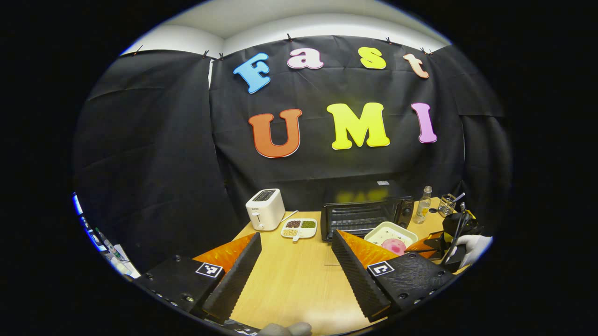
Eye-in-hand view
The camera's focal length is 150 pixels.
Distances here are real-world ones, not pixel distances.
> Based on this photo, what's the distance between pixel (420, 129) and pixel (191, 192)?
Estimated: 53.6 inches.
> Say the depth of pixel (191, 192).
25.0 inches.
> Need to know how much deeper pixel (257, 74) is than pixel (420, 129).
About 4.1 inches.
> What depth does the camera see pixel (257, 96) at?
Somewhere near 30.6 inches.
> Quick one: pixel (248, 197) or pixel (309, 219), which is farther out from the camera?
The more distant is pixel (248, 197).
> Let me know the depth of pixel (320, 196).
Roughly 32.8 inches.
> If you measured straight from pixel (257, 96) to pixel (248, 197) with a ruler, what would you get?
28.5 inches or so.
